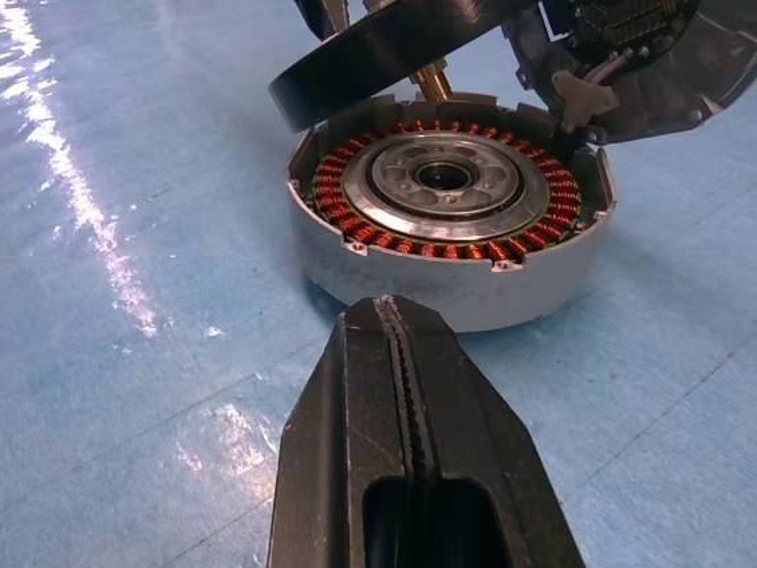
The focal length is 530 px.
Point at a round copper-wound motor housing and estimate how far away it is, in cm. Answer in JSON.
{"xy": [484, 279], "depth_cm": 12.8}
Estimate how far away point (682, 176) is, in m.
0.207
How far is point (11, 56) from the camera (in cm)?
35.5
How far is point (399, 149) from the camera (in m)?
0.174
